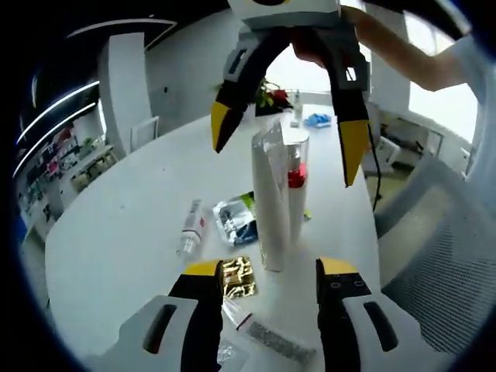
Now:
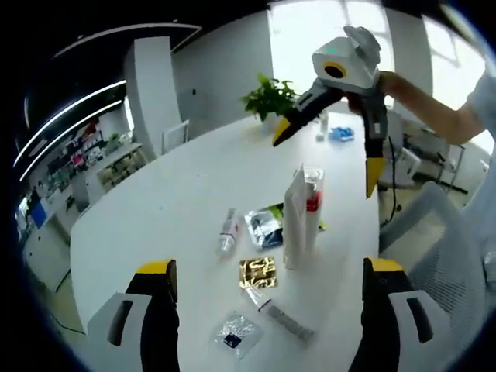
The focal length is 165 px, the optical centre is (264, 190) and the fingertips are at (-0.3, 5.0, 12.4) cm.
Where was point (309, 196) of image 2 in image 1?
[290, 167]
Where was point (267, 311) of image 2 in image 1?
[248, 330]
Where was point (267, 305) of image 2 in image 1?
[247, 322]
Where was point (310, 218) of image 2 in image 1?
[293, 199]
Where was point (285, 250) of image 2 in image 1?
[262, 246]
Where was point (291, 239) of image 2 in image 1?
[270, 229]
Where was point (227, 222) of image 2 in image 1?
[190, 216]
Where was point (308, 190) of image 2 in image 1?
[288, 156]
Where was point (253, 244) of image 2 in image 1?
[222, 241]
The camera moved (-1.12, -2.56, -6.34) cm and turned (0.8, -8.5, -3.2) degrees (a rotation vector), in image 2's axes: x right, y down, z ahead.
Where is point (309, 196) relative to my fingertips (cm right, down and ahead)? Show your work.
Match in image 1: (290, 167)
Lens distortion: small
With the camera's turn undone = (290, 167) rotated by (-0.8, 8.5, 3.2) degrees = (317, 171)
Shift in y = 171 - 196 = -25 px
Pixels from centre = 171 - 190 = -19 px
Depth = (focal length · move down - pixels from centre · move ahead) / shift = (165 · (-2.56) - (-19) · (-6.34)) / (-25) = (-422.4 - 120.46) / (-25) = -542.86 / (-25) = 21.7 cm
Right of the camera ≈ 6.1 cm
Down from the camera ≈ 0.8 cm
From the fingertips = (right, down, depth) - fingertips = (6.1, 0.8, 21.7) - (-0.3, 5.0, 12.4) = (6.4, -4.2, 9.3) cm
If I closed now, would that point be between the fingertips? no
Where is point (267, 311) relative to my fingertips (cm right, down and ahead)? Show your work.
Match in image 1: (248, 330)
Lens distortion: too large to triangulate
Depth by eye ≈ 18.6 cm
Right of the camera ≈ 0.5 cm
Down from the camera ≈ 17.0 cm
From the fingertips = (right, down, depth) - fingertips = (0.5, 17.0, 18.6) - (-0.3, 5.0, 12.4) = (0.8, 12.0, 6.2) cm
If I closed now, would that point be between the fingertips? no
